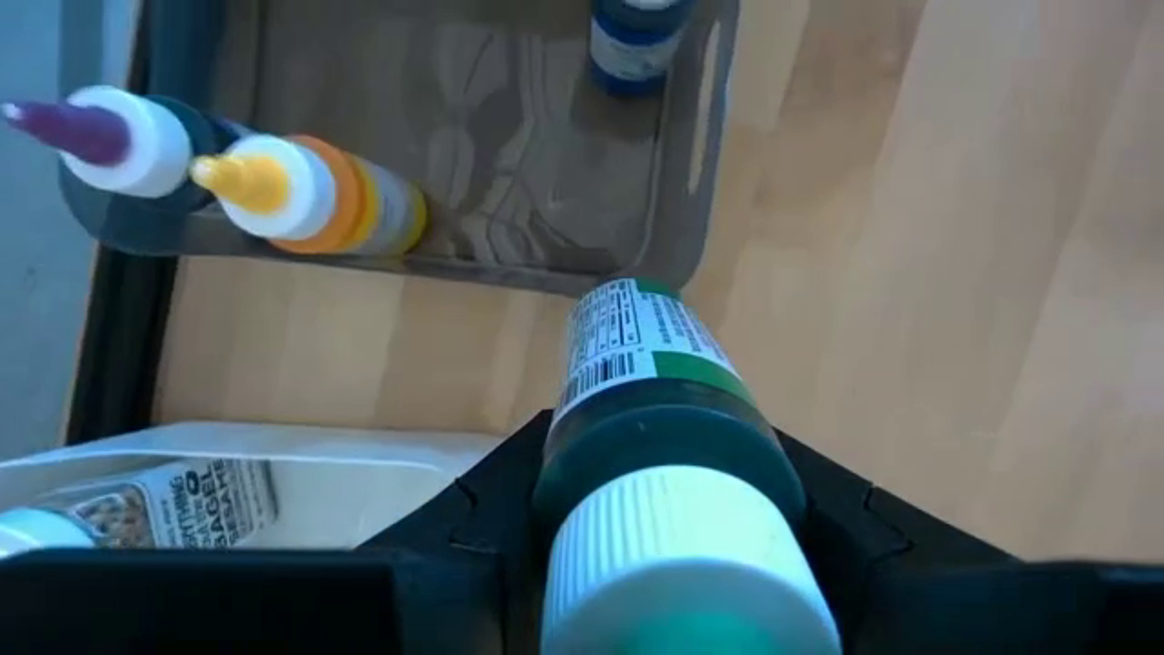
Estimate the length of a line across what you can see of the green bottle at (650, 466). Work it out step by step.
Actual span ~ 3.0 cm
Endpoints: (541, 466), (792, 466)
Span in pixels = 792 - 541 = 251 px
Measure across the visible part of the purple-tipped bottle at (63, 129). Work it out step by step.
Actual span ~ 1.2 cm
Endpoints: (56, 147), (75, 104)
Span in pixels = sqrt((75 - 56)**2 + (147 - 104)**2) = 47 px
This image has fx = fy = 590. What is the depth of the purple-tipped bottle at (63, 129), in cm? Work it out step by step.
Depth = focal length * actual span / span in pixels = 590 * 1.2 / 47 = 15.1 cm
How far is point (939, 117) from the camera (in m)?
0.254
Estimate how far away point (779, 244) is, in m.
0.260
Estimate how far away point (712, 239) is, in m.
0.259
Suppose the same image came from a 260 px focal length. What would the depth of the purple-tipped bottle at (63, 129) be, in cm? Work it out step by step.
Depth = focal length * actual span / span in pixels = 260 * 1.2 / 47 = 6.6 cm
